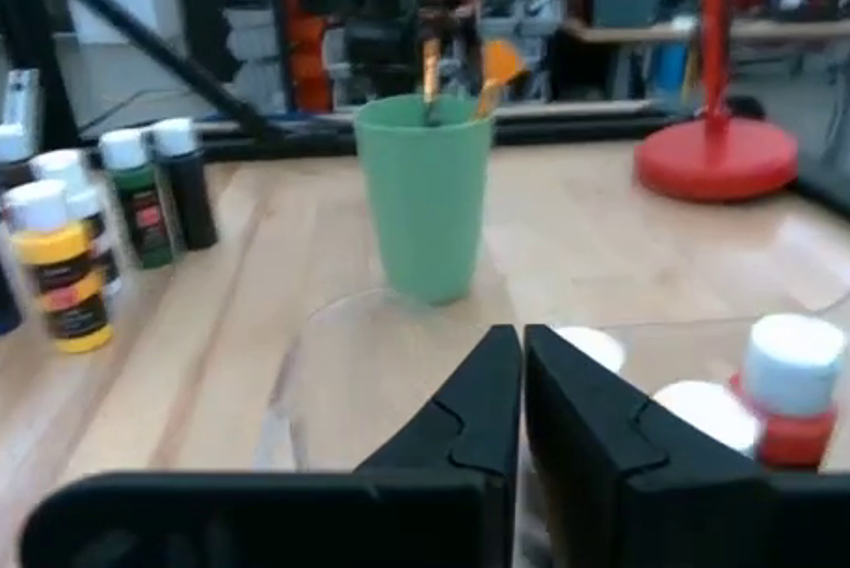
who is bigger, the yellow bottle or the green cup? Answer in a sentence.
In the comparison of the yellow bottle and the green cup, the larger is the green cup.

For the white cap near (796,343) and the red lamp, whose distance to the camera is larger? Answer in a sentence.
Measured from the camera, the farther of the white cap near (796,343) and the red lamp is the red lamp.

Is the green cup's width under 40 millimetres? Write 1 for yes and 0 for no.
0

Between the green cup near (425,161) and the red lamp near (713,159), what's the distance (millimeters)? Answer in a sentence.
The distance of the green cup near (425,161) from the red lamp near (713,159) is about 324 millimetres.

